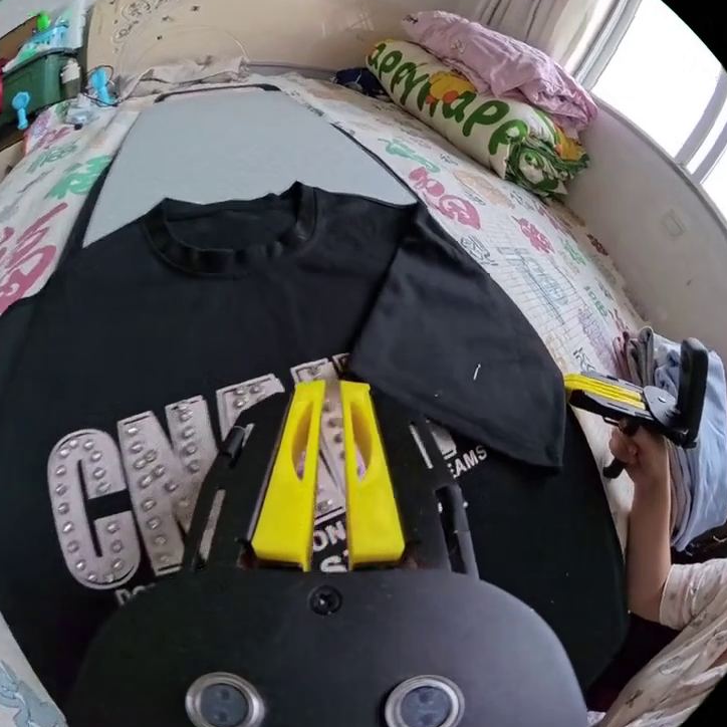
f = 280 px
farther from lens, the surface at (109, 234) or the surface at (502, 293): the surface at (502, 293)
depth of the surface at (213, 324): 306 mm
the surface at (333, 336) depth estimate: 349 mm
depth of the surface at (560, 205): 1511 mm
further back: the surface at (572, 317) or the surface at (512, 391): the surface at (572, 317)
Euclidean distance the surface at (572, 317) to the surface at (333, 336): 712 mm
